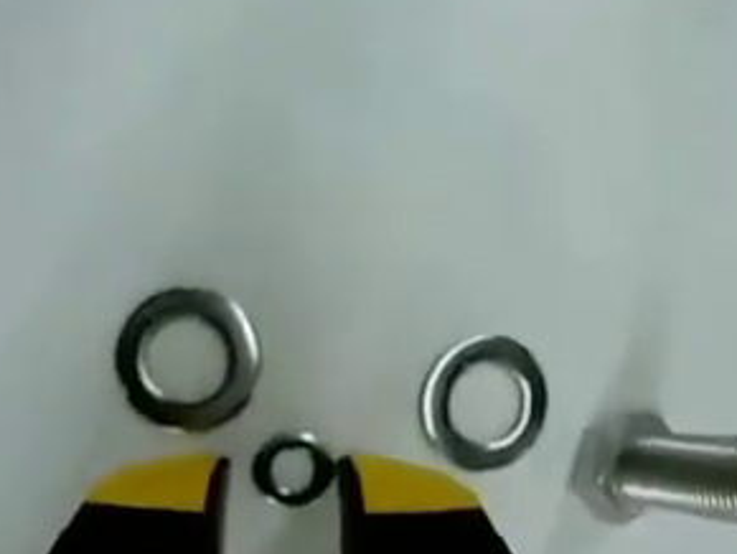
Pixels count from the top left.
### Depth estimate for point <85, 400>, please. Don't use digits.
one hundred nineteen millimetres

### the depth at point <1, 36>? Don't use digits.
one hundred thirty-three millimetres

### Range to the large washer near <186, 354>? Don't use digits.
one hundred twenty-six millimetres

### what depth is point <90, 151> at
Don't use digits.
one hundred thirty-one millimetres

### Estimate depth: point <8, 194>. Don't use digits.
one hundred twenty-four millimetres

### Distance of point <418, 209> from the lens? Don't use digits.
one hundred forty-three millimetres

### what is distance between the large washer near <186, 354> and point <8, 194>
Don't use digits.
sixty-nine millimetres

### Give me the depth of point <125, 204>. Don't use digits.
one hundred thirty millimetres

